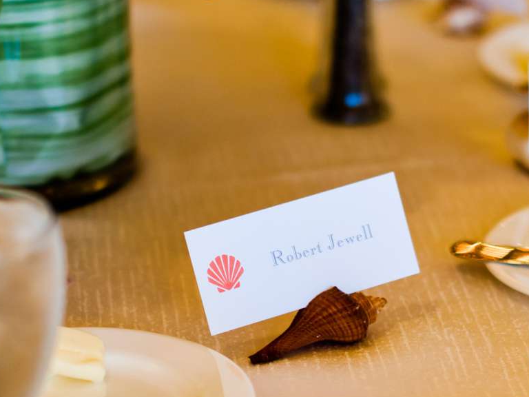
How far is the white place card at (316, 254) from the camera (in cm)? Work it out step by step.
Endpoints: (196, 283), (407, 222)
Physical span ≈ 13.3 cm
Span in the image = √((407 − 196)² + (283 − 222)²) = 220 px
Focal length ≈ 1520 px
Depth = focal length × physical span ÷ span in the image = 1520 × 13.3 ÷ 220 = 91.9 cm
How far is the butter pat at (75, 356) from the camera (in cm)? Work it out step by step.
Endpoints: (79, 329), (79, 381)
Physical span ≈ 2.9 cm
Span in the image = 381 − 329 = 52 px
Depth = focal length × physical span ÷ span in the image = 1520 × 2.9 ÷ 52 = 84.8 cm
